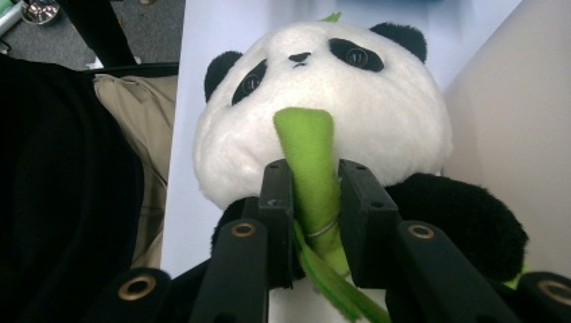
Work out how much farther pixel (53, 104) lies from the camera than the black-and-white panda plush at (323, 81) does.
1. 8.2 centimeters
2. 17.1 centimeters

2

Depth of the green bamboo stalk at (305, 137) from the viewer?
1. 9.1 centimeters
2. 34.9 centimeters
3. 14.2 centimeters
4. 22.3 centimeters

1

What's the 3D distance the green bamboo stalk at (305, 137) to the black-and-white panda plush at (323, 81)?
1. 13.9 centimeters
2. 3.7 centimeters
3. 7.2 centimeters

2

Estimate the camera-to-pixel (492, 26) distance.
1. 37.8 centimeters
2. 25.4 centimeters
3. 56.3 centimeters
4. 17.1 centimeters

2

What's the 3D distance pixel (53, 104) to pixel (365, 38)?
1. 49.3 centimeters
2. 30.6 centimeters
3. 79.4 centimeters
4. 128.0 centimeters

2

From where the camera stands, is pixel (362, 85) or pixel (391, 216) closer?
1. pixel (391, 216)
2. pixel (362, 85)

1

